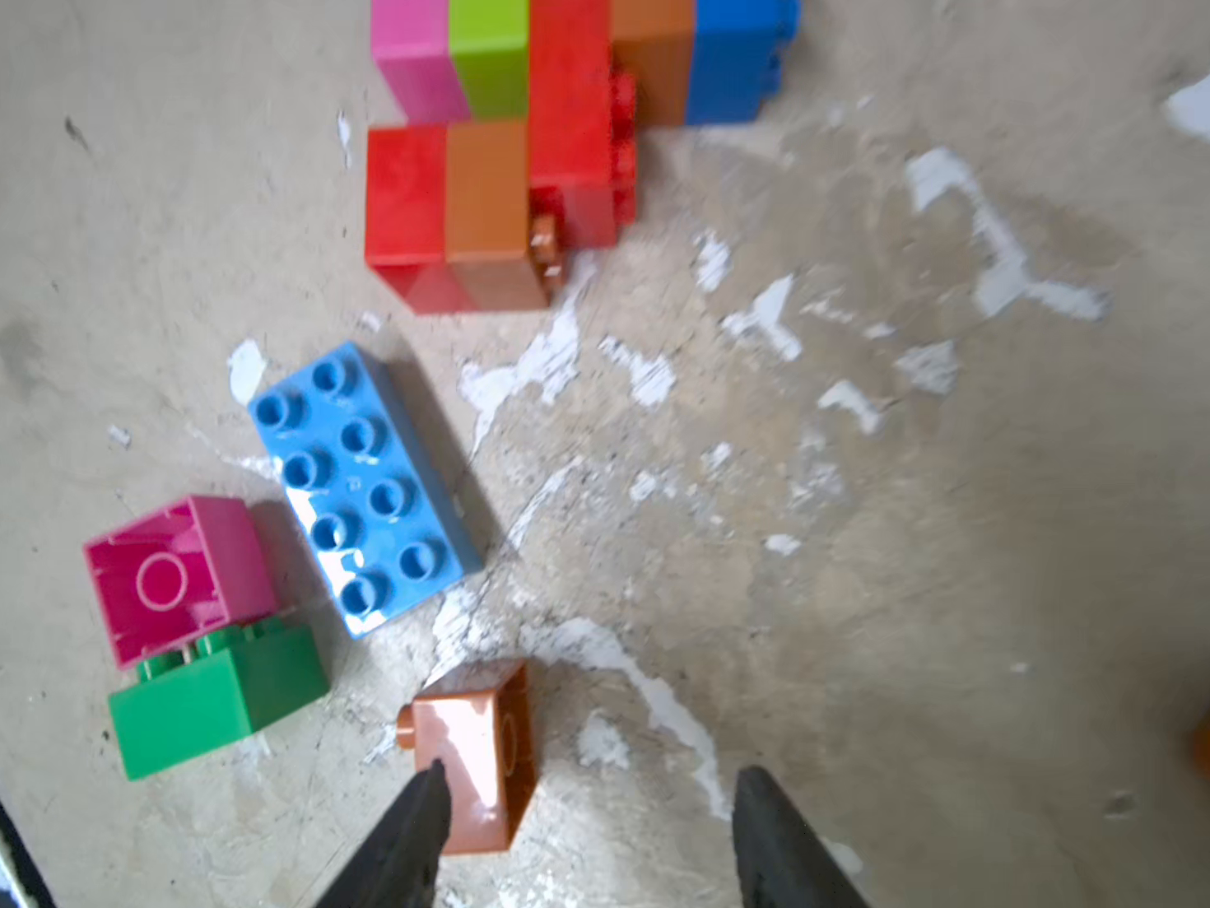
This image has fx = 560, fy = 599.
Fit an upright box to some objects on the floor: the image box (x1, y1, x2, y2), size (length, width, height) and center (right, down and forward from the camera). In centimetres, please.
- green toy block: [109, 617, 329, 780], [3.5, 2.3, 3.1], [-9.5, 5.5, 13.5] cm
- red toy block: [365, 126, 476, 314], [3.3, 1.8, 3.2], [-4.5, -5.2, 14.6] cm

